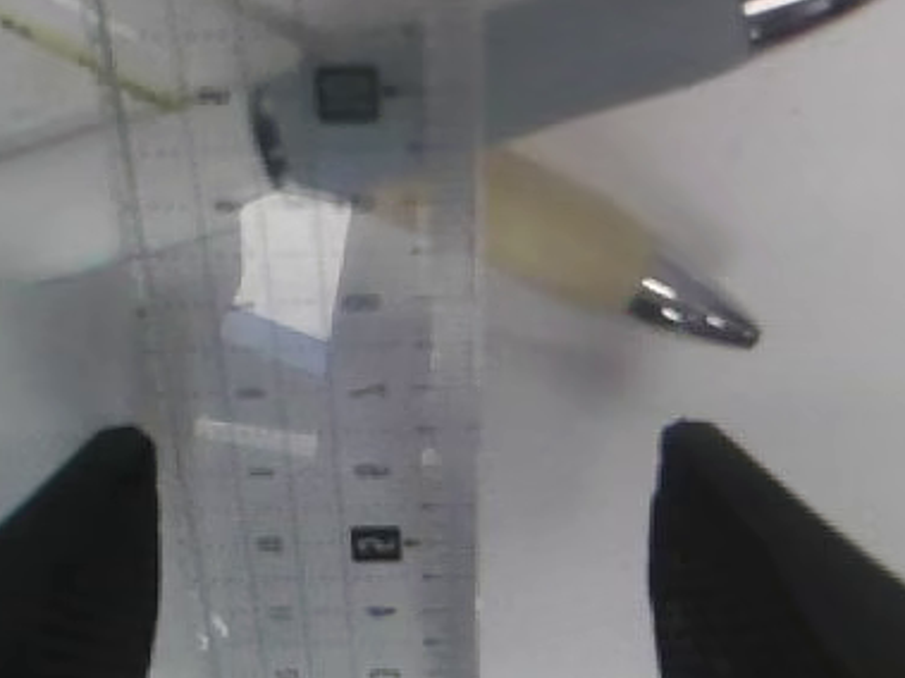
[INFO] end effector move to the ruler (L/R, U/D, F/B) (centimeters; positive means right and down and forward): (-0.7, 1.7, 0.2)
